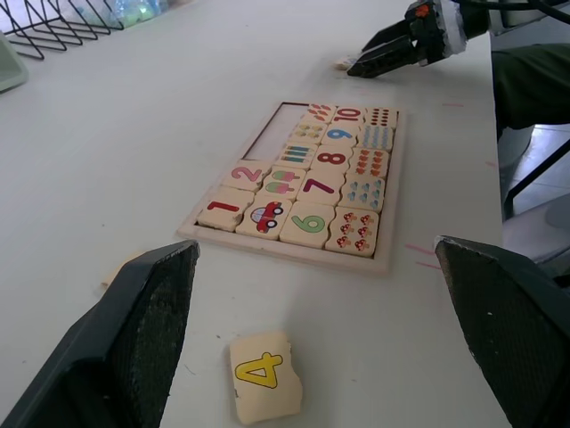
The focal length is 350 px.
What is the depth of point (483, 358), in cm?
8.0
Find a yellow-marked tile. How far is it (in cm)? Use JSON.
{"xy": [223, 213], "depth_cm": 23.0}
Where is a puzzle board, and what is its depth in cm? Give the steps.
Location: (307, 192)
Opposite edges: (227, 168), (397, 193)
Apparent span = √((397 - 227)² + (193 - 168)²) = 172 px
Actual span ≈ 12.6 cm
Depth = focal length × actual span / apparent span = 350 × 12.6 / 172 = 25.6 cm
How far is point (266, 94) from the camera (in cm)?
37.4
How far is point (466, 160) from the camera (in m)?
0.269
